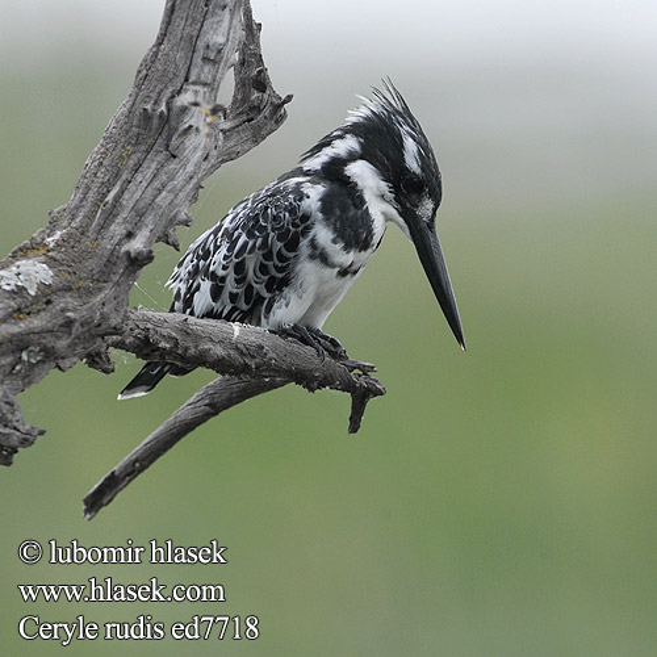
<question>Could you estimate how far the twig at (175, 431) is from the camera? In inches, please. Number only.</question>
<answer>24.4</answer>
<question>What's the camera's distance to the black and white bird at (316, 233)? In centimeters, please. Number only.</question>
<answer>64.1</answer>
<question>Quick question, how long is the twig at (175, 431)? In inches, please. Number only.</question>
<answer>3.7</answer>
